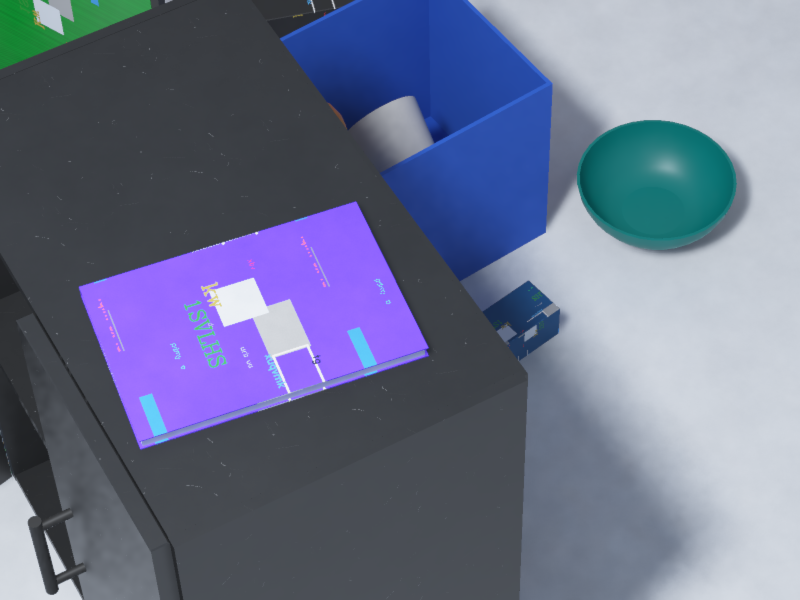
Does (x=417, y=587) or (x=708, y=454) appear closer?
(x=417, y=587)

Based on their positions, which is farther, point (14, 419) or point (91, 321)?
point (14, 419)

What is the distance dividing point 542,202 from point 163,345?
76.4 centimetres

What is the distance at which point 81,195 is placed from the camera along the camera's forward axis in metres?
1.756

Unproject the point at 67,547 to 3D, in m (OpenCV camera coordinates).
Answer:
(-0.304, 0.226, 2.158)

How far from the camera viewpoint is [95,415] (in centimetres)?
163.6

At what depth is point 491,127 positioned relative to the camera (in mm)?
2201

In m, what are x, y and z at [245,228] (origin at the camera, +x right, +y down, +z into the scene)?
(-0.114, -0.053, 1.733)

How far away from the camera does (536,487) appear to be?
2199mm

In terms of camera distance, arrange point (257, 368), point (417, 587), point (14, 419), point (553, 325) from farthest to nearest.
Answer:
point (553, 325) → point (14, 419) → point (417, 587) → point (257, 368)

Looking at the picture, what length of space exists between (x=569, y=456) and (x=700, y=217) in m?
0.317

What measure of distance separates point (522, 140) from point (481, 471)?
2.014 feet

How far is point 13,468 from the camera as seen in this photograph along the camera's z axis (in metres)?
2.198

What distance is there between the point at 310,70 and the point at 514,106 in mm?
228

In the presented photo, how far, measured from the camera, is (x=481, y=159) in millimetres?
2227

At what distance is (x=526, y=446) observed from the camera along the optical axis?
222.7cm

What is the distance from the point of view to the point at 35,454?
7.219ft
